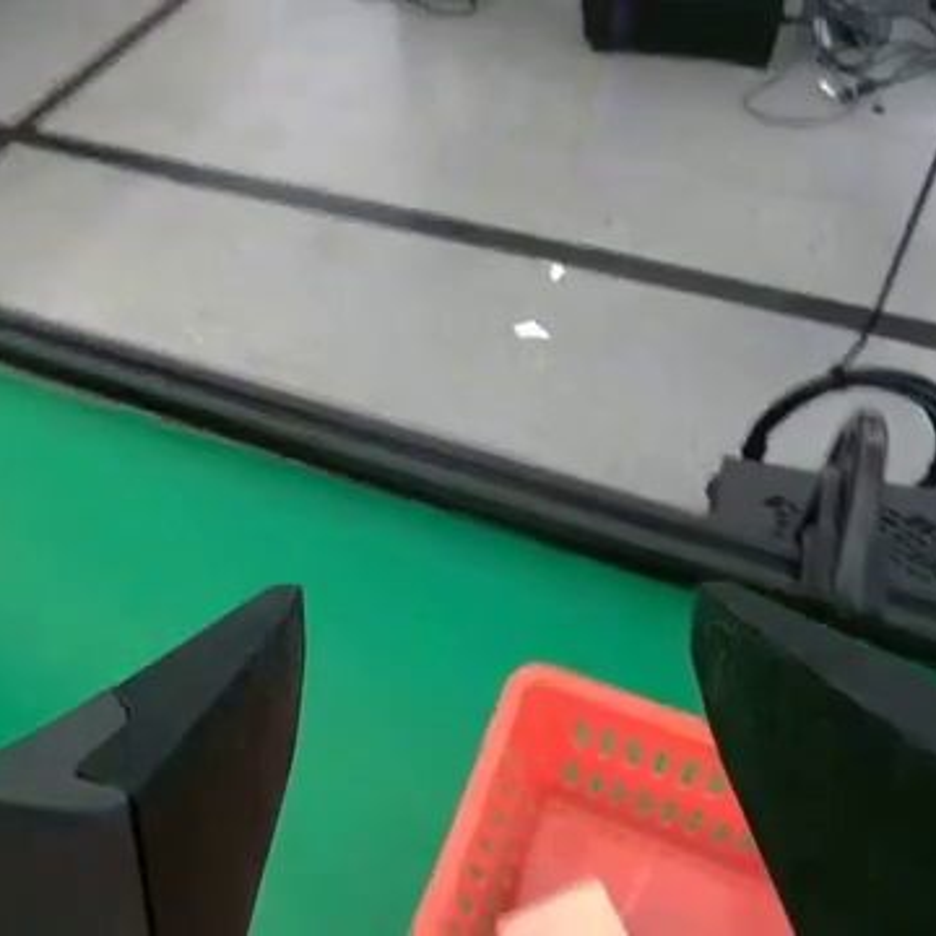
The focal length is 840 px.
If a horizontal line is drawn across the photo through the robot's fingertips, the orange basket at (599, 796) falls below it.
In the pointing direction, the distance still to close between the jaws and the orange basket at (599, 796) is 4 inches.
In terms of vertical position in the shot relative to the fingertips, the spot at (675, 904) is further down.
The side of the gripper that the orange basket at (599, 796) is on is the right.
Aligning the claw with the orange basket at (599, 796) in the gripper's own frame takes 2 inches right and 4 inches down.
